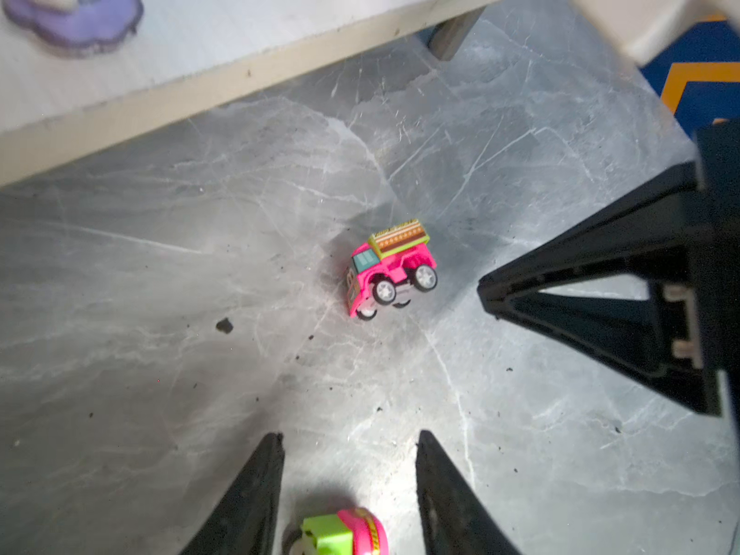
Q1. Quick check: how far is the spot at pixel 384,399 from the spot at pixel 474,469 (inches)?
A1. 2.4 inches

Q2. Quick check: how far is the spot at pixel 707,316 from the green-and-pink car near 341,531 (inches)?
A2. 5.3 inches

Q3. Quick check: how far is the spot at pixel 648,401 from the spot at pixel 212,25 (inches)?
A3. 13.0 inches

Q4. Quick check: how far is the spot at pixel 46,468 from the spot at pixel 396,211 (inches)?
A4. 7.5 inches

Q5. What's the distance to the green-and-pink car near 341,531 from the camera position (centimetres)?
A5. 12.1 centimetres

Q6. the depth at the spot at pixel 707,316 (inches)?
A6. 3.6 inches

